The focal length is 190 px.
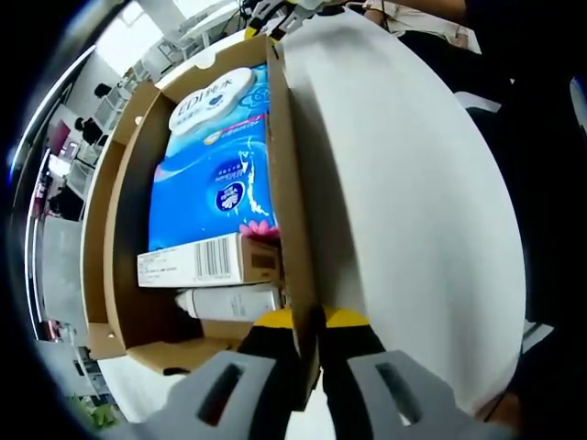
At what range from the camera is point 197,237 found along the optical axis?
118 millimetres

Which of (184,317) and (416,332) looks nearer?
(416,332)

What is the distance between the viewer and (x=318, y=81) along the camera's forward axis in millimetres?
206

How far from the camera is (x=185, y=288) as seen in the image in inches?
5.70

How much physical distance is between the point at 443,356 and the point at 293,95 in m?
0.328

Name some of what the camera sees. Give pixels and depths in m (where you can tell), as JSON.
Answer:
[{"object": "blue tissue pack", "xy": [215, 174], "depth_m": 0.123}, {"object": "open cardboard shoe box", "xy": [117, 229]}, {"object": "white barcoded carton", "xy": [202, 261], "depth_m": 0.104}, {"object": "white table", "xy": [413, 183], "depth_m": 0.151}, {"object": "white tube", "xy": [229, 301], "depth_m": 0.130}]

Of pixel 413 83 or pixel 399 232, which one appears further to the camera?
pixel 413 83

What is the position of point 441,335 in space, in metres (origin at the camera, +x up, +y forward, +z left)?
(-0.098, 0.114, -0.118)

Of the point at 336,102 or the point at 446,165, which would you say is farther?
the point at 336,102

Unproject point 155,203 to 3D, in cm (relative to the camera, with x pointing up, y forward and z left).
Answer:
(1.7, 13.9, 13.8)

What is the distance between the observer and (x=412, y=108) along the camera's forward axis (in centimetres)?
16.9

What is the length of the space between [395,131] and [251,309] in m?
0.207

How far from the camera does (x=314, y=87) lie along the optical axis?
204mm

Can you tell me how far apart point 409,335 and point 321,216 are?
129 millimetres

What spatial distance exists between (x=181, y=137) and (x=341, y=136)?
0.163m

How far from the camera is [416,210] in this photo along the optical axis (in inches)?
5.72

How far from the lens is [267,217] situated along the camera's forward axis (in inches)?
4.40

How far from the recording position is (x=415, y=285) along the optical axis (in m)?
0.132
